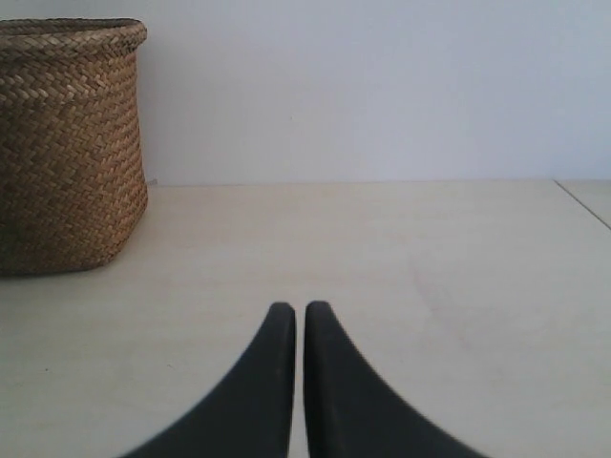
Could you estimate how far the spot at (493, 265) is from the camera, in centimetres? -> Roughly 52.2 centimeters.
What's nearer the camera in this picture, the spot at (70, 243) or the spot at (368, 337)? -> The spot at (368, 337).
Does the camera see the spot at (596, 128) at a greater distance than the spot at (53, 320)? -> Yes.
